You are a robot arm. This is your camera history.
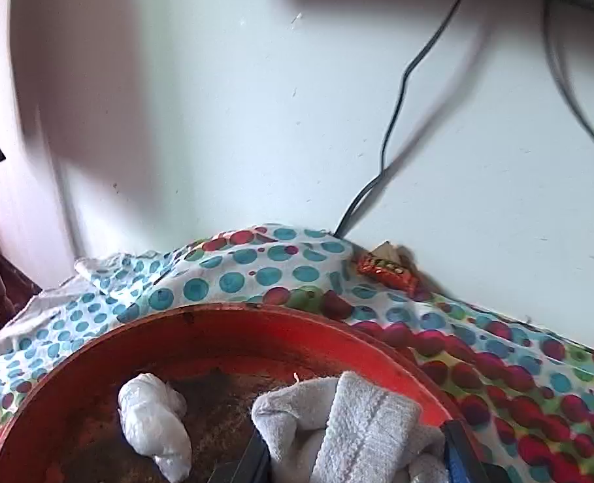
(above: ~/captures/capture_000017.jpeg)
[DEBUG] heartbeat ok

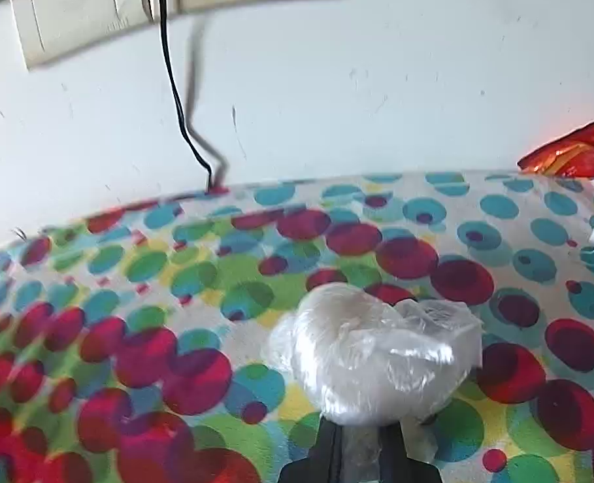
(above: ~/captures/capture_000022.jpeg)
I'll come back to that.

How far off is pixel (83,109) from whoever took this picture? Around 21.5 centimeters
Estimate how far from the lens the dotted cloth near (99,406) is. Around 14.5 centimeters
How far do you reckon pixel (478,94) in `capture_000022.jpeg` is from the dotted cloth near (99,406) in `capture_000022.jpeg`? Around 25.8 centimeters
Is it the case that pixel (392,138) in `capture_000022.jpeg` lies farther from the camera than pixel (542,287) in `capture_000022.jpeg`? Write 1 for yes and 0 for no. 1
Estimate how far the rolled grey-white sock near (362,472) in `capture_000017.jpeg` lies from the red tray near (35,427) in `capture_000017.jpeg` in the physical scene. Around 26.2 centimeters
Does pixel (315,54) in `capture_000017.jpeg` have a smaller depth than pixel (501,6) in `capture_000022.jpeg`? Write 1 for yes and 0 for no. 0
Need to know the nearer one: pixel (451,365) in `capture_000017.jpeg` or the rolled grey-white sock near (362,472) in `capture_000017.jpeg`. The rolled grey-white sock near (362,472) in `capture_000017.jpeg`
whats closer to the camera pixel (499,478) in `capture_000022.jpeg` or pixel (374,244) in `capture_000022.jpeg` Pixel (499,478) in `capture_000022.jpeg`
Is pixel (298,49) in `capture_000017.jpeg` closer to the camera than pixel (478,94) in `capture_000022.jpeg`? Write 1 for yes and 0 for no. 0
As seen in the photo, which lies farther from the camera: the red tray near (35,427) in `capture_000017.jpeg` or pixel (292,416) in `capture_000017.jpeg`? The red tray near (35,427) in `capture_000017.jpeg`
